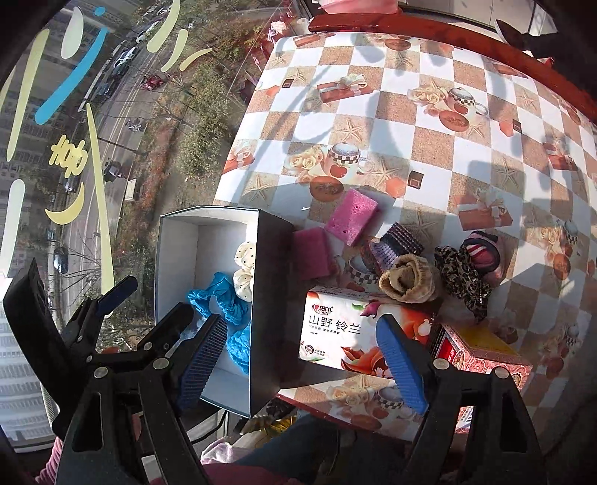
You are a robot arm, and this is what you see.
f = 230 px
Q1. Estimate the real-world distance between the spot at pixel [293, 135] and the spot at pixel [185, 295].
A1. 35.0 centimeters.

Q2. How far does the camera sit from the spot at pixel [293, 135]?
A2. 35.7 centimeters.

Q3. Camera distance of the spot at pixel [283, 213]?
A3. 35.8 centimeters.

